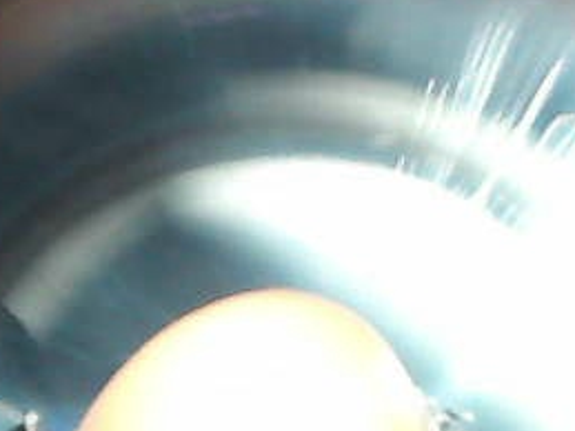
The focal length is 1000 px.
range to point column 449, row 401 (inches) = 7.7
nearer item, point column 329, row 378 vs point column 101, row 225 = point column 329, row 378
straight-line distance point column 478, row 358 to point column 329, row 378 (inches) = 3.4
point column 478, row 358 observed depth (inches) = 7.8
